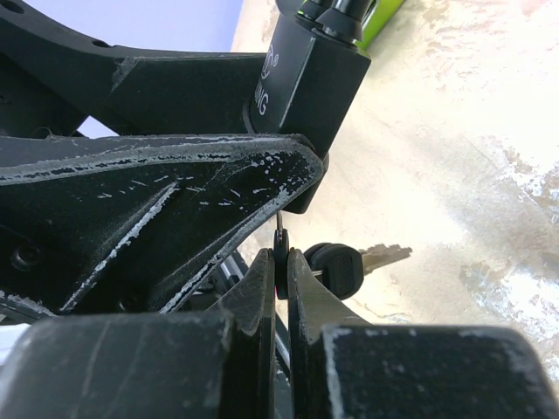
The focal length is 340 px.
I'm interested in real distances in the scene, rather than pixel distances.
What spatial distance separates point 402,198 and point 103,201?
23.2 centimetres

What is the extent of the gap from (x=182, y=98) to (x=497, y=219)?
0.20 m

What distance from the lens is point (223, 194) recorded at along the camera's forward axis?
8.8 centimetres

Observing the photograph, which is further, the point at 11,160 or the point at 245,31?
the point at 245,31

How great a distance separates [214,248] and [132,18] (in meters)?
0.55

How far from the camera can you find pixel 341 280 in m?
0.17

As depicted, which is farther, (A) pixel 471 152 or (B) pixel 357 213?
(B) pixel 357 213

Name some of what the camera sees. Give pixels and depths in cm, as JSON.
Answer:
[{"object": "key", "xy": [280, 255], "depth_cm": 13.1}, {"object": "padlock", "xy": [305, 74], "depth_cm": 8.3}]

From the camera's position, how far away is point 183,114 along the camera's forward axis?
142 mm

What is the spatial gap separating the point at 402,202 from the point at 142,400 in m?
0.27

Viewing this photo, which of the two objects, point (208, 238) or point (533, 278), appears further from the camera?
point (533, 278)

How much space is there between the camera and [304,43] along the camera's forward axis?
82 mm

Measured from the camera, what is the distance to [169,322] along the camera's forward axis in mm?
34

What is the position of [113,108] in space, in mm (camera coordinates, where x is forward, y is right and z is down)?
(139, -71, -43)

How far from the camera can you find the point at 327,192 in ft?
1.14

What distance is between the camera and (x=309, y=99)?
0.282 ft

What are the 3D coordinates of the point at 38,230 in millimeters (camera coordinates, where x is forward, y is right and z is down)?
(89, -65, 4)

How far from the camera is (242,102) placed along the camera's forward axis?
0.14 m
